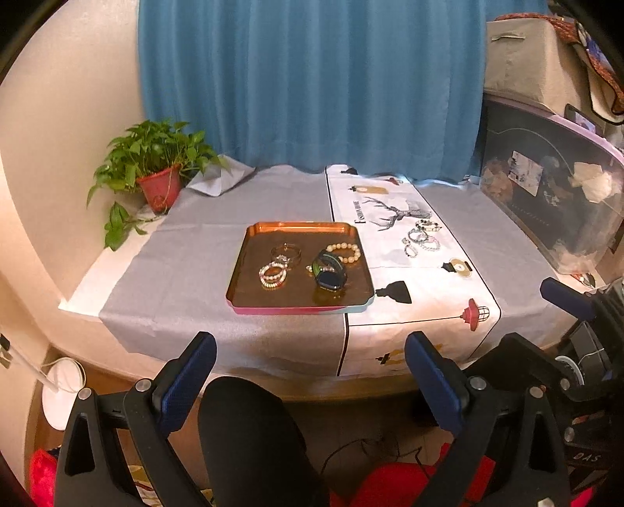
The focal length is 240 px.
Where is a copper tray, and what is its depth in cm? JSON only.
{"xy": [241, 269], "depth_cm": 46.1}
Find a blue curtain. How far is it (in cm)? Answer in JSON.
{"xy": [312, 86], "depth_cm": 62.1}
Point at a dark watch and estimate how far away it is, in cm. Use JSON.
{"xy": [330, 270], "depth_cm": 40.5}
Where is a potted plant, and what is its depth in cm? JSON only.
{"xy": [155, 172], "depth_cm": 57.9}
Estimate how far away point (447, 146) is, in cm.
72.5
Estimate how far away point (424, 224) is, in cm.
59.3
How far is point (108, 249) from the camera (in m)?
0.530
